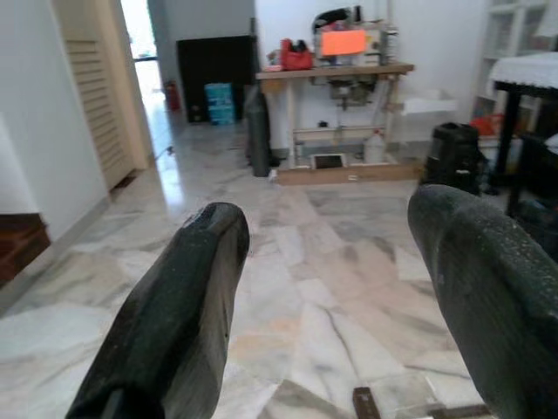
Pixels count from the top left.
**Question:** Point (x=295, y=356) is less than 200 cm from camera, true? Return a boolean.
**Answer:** True

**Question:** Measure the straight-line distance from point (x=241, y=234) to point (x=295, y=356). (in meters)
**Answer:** 1.080 m

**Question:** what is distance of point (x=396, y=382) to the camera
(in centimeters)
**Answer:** 97.3 cm

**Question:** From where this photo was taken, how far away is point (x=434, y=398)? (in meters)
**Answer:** 0.928 m

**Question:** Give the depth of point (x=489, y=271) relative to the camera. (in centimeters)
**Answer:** 6.4 cm

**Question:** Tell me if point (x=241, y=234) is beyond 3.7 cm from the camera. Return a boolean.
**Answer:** True

